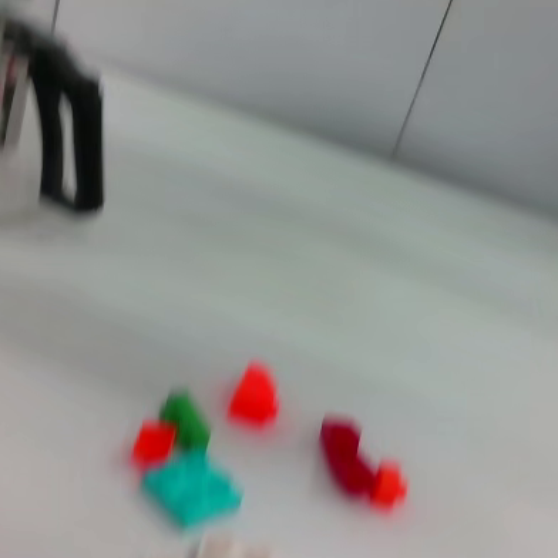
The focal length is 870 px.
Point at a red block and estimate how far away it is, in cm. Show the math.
Position in the image: (157, 436)
Endpoints: (146, 467), (161, 424)
Apparent size = √((161 - 146)² + (467 - 424)²) = 46 px
Actual size ≈ 2.0 cm
Distance from the camera = focal length · actual size / apparent size = 870 · 2.0 / 46 = 37.8 cm
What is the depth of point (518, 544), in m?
0.407
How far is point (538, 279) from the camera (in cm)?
71.2
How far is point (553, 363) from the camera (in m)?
0.582
